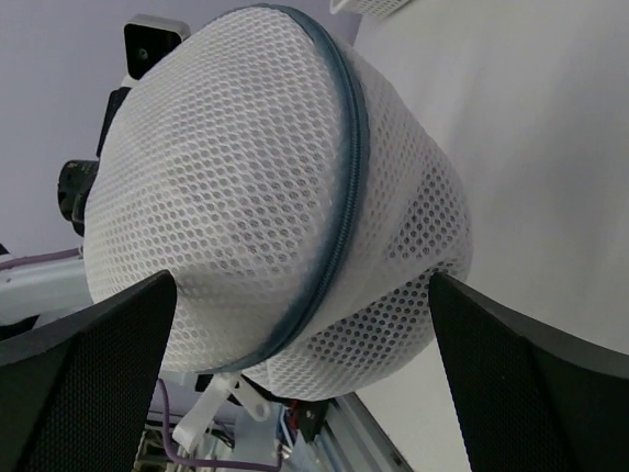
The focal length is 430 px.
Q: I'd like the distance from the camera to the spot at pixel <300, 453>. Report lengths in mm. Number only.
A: 551
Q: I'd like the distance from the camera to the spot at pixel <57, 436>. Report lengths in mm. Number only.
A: 80
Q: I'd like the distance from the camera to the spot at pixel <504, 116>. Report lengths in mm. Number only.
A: 341
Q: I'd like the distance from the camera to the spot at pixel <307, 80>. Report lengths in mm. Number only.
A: 139
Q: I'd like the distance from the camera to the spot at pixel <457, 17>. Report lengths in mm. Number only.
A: 459
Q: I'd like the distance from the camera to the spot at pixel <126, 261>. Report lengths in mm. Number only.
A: 163
